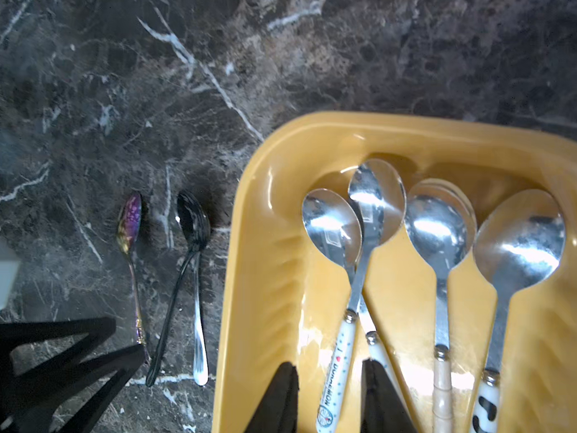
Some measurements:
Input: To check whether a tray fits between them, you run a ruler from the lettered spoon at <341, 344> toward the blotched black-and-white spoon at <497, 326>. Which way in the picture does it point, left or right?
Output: right
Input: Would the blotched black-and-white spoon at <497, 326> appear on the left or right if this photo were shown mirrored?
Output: left
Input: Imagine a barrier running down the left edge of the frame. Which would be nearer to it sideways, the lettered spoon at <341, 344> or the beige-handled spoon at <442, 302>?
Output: the lettered spoon
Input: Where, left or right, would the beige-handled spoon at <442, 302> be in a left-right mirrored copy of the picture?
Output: left
